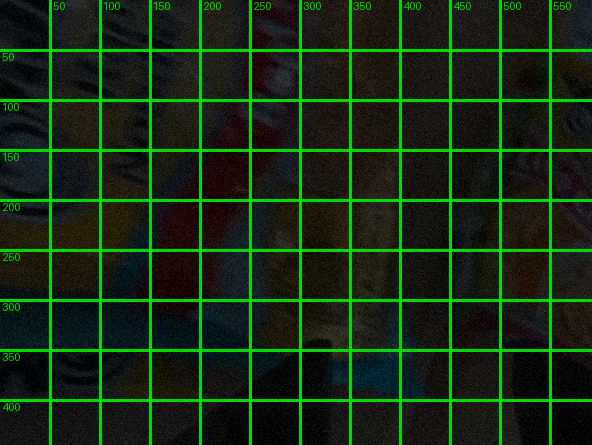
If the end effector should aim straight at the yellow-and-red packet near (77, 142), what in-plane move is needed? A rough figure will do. 7 centimeters to the left, 4 centimeters up.
